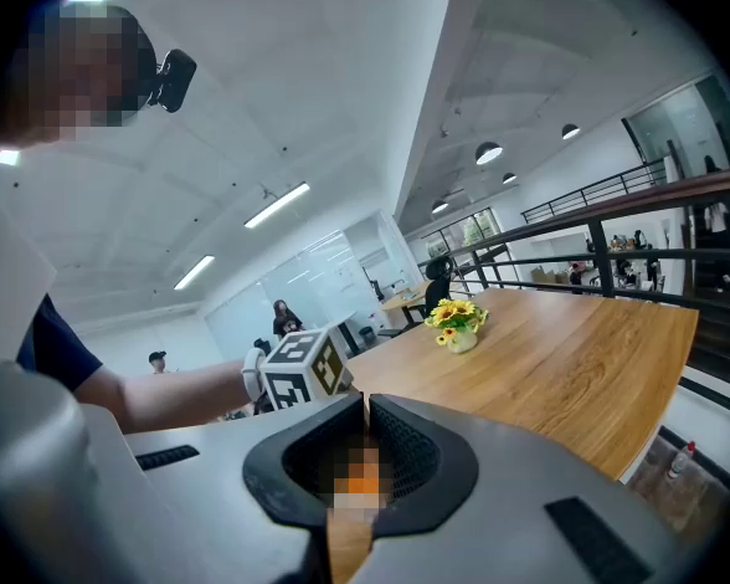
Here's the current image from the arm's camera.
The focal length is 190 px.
(1) Check which of the spot at pixel (214, 273) and the spot at pixel (212, 169) is farther from the camera.
Solution: The spot at pixel (214, 273)
(2) Check which of the spot at pixel (329, 147) and the spot at pixel (242, 242) is farther from the camera.
Solution: The spot at pixel (242, 242)
(3) Check which of the spot at pixel (459, 178) and the spot at pixel (279, 175) is farther from the camera.
Solution: The spot at pixel (459, 178)
(4) Give the 3D distance separating the spot at pixel (199, 251) and the spot at pixel (459, 178). [meters]
Solution: 7.39 m
(5) Let me know the depth of the spot at pixel (199, 251). [meters]
Solution: 3.42 m
(6) What is the Euclidean distance between the spot at pixel (214, 273) and the spot at pixel (242, 242) in meters?
Solution: 1.16 m
